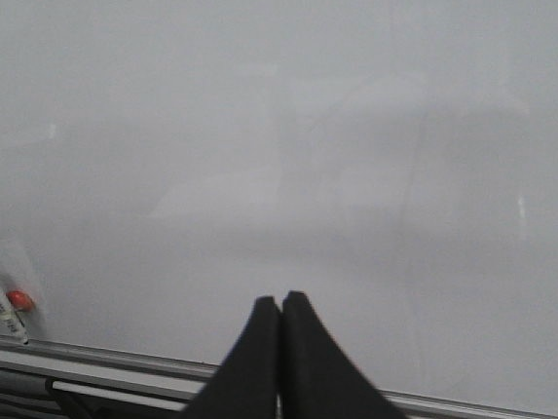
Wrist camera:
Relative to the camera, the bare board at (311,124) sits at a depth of 11 in.
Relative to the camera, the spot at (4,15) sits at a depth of 11 in.
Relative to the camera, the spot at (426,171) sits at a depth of 10 in.
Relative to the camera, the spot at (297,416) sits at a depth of 3 in.
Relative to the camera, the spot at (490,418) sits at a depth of 16 in.
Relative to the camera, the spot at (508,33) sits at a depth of 8 in.
